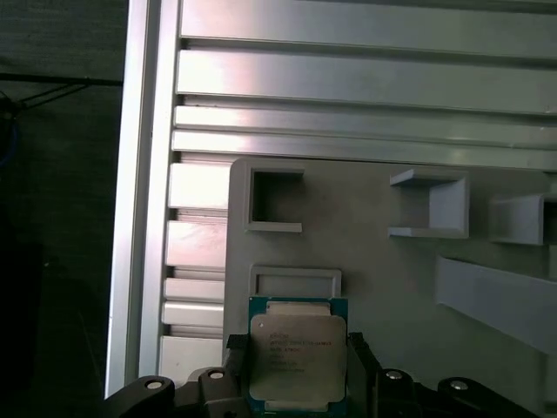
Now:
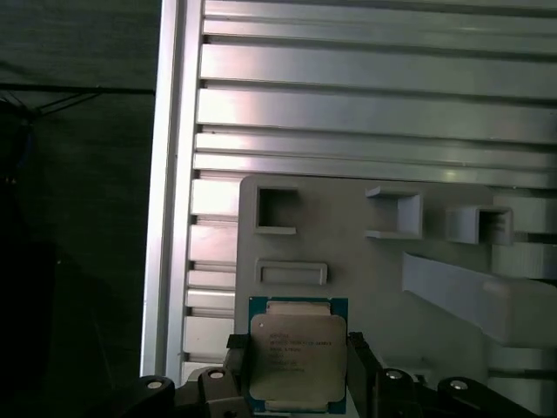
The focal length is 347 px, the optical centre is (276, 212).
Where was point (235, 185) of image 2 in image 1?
[224, 171]
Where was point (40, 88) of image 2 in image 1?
[23, 78]
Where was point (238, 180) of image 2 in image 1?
[227, 165]
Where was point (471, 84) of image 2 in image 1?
[520, 45]
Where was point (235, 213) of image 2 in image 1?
[224, 206]
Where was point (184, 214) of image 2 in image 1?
[160, 207]
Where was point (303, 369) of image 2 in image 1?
moved
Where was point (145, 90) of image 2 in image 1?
hidden
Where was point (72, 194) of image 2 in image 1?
[60, 192]
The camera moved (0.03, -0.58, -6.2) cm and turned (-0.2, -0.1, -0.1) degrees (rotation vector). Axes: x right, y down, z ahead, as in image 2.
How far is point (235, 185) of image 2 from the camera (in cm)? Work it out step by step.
Match in image 1: (224, 171)
Lens distortion: small
With the camera's turn undone = (224, 171) rotated by (0.2, 0.1, 0.1) degrees = (225, 170)
Disparity in y = 170 - 185 = -15 px
Pixels from centre = 170 - 212 = -42 px
Depth = (focal length · move down - pixels from centre · move ahead) / disparity = (347 · (-0.58) - (-42) · (-6.2)) / (-15) = (-201.26 - 260.4) / (-15) = -461.66 / (-15) = 30.8 cm
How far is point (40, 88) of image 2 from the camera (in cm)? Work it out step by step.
Match in image 1: (23, 78)
Lens distortion: small
With the camera's turn undone = (23, 78) rotated by (0.2, 0.1, 0.1) degrees = (24, 76)
Disparity in x = 24 - 40 = -16 px
Pixels from centre = 24 - 276 = -252 px
Depth = (focal length · move right - pixels from centre · move ahead) / disparity = (347 · 0.03 - (-252) · (-6.2)) / (-16) = (10.41 - 1562.4) / (-16) = -1551.99 / (-16) = 97.0 cm
